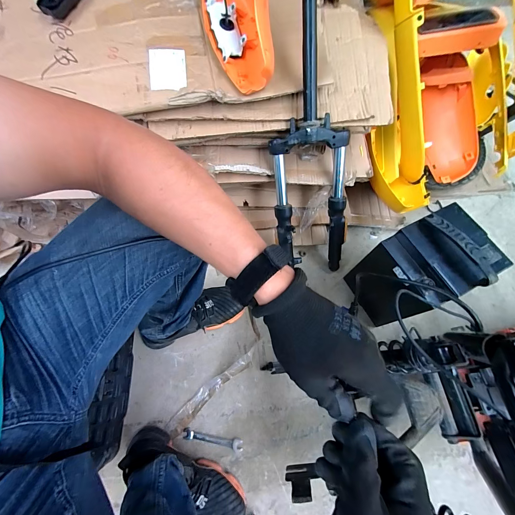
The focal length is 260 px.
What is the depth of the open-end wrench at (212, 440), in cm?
58.6
